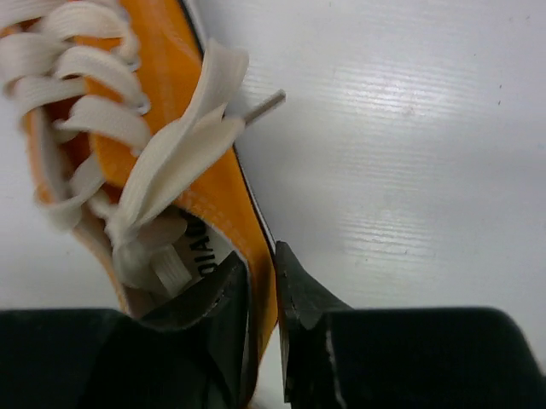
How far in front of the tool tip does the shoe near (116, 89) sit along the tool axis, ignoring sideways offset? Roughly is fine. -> 0.03 m
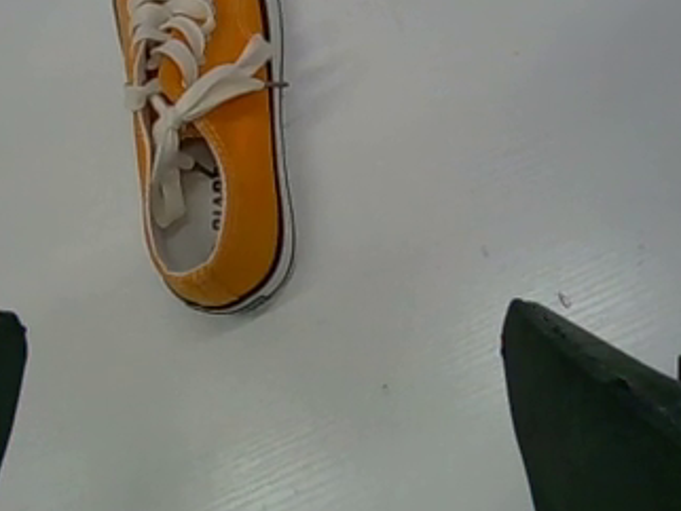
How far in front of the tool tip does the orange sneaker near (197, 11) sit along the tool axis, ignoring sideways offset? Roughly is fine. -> 0.26 m
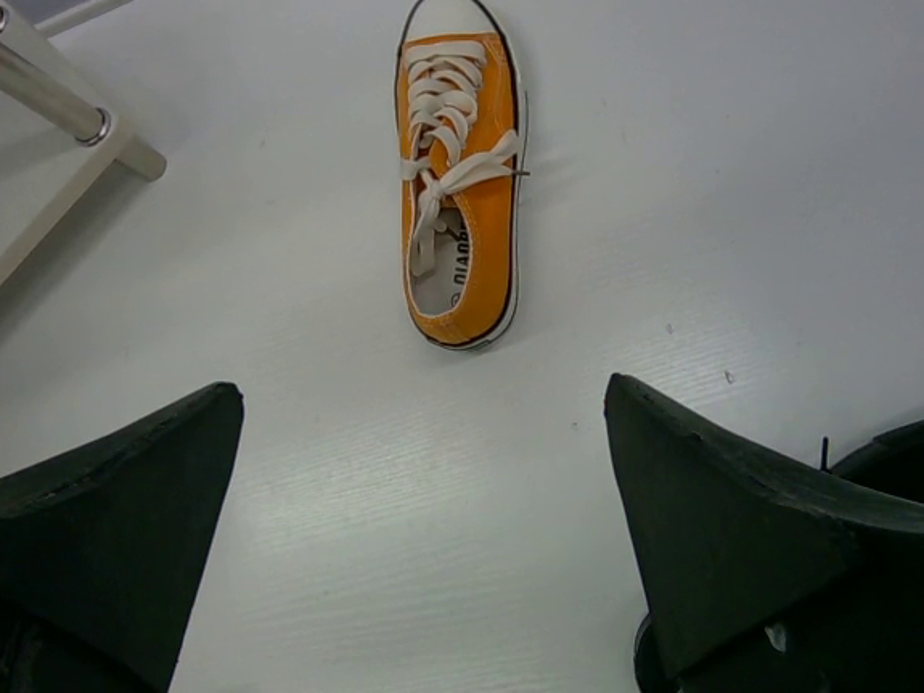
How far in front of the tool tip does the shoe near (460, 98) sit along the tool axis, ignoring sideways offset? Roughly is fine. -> 0.26 m
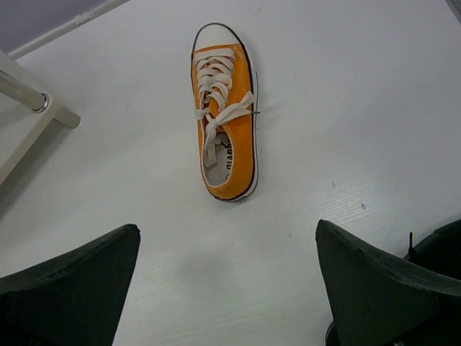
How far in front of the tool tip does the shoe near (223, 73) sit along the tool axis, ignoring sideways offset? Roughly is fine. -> 0.27 m
